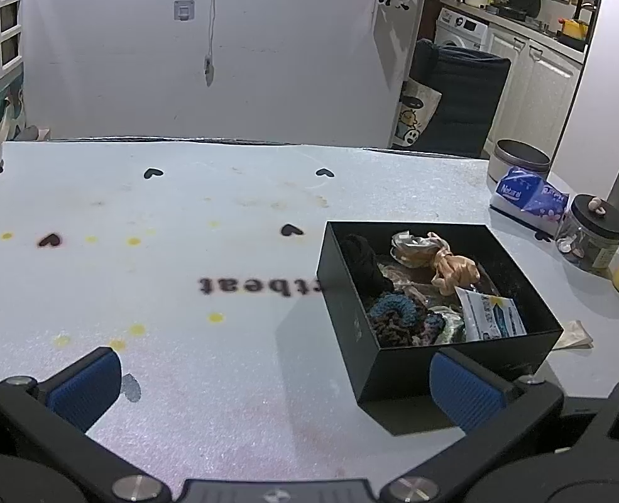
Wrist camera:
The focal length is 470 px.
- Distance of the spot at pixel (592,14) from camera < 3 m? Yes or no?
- yes
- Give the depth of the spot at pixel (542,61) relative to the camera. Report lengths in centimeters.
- It's roughly 209.0 cm from the lens.
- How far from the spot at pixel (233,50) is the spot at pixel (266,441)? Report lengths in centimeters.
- Looks like 114.5 cm.
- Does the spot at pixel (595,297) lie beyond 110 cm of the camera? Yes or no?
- no
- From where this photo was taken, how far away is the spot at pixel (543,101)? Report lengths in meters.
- It's 2.132 m away.
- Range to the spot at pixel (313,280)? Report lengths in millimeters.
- The camera is 512 mm from the spot at pixel (313,280).
